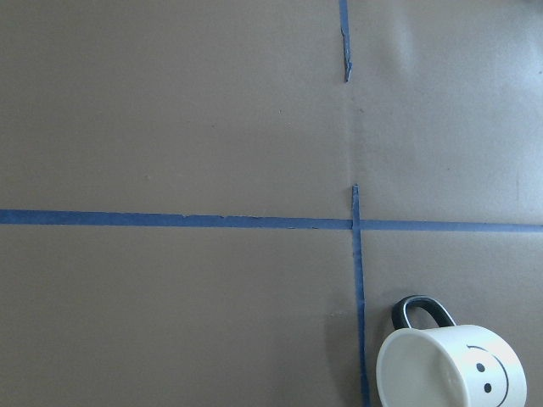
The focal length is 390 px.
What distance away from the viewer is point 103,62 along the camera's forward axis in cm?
29.4

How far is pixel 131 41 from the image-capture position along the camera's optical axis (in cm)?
30.7

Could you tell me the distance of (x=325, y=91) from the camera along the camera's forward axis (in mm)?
389

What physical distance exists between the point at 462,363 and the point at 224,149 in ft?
0.826

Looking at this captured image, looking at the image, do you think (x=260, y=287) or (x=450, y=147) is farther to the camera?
(x=450, y=147)

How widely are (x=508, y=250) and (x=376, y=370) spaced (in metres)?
0.252

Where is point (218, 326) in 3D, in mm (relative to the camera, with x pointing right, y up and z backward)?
(-41, -94, -304)

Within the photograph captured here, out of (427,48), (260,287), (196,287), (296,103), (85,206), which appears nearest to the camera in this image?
(85,206)

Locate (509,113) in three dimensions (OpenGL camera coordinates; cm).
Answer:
(32.4, 12.6, -53.5)

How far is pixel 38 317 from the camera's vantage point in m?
0.251

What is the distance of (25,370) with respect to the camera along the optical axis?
0.244 meters

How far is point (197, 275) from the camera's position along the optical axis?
0.302m

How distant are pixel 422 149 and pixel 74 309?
1.231ft

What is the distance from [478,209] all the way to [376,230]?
16.7 centimetres

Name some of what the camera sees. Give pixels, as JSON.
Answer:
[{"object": "mug", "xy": [450, 368]}]

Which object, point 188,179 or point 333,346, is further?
point 333,346

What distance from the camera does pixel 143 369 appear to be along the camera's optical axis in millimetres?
275

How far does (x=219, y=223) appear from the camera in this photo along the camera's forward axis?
0.317m
